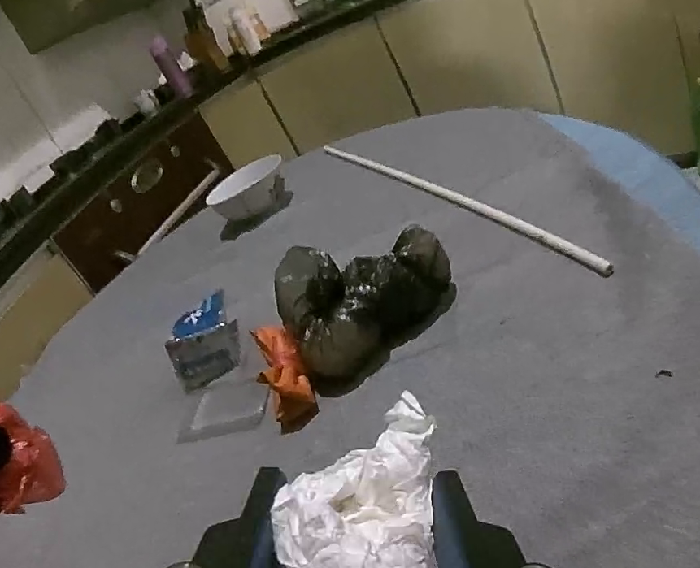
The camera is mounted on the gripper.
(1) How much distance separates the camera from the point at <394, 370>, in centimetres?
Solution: It's roughly 32.0 centimetres from the lens.
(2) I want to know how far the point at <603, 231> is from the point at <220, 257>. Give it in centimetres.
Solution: 45.7 centimetres
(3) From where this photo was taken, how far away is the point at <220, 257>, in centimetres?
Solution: It's roughly 62.7 centimetres from the lens.
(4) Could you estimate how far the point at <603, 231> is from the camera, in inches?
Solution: It's 13.1 inches away.
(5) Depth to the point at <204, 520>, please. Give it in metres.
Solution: I'd estimate 0.287 metres.
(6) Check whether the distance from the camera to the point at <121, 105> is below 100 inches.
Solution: Yes
